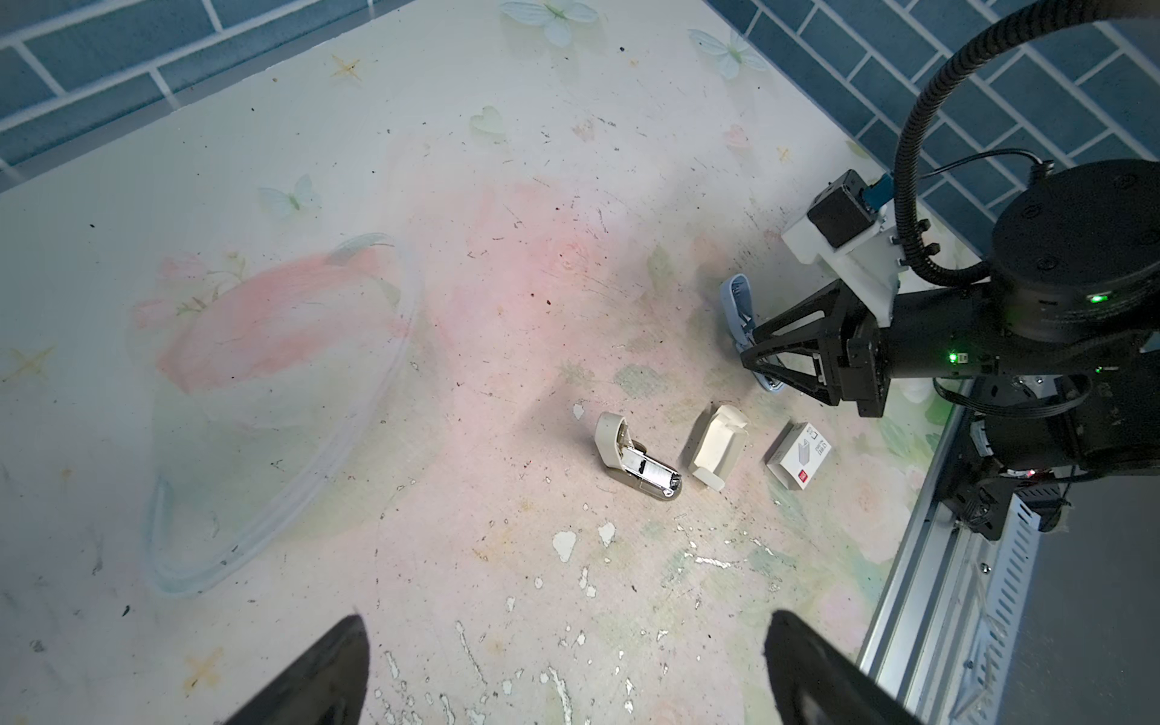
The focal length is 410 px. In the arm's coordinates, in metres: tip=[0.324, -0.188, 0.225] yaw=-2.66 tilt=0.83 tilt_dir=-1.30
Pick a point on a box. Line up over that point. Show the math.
Box: at (795, 461)
Going straight down, the gripper lands at: (491, 575)
Gap right in the image ≈ 0.261 m
Gap up in the image ≈ 0.083 m
Image right, in the arm's axes = (cos(yaw), sin(yaw)) = (cos(-2.66), sin(-2.66)) = (-0.886, -0.463)
Image up, in the arm's axes = (-sin(yaw), cos(yaw)) = (0.463, -0.886)
Move = gap right × image right + gap up × image up = 0.261 × (-0.886, -0.463) + 0.083 × (0.463, -0.886) = (-0.193, -0.194) m
Goal = tip + move = (0.324, -0.188) + (-0.193, -0.194) = (0.131, -0.382) m
Length of the move = √((-0.193)² + (-0.194)²) = 0.274 m
Already lined up (within 0.02 m)? 0.274 ≥ 0.02, so no
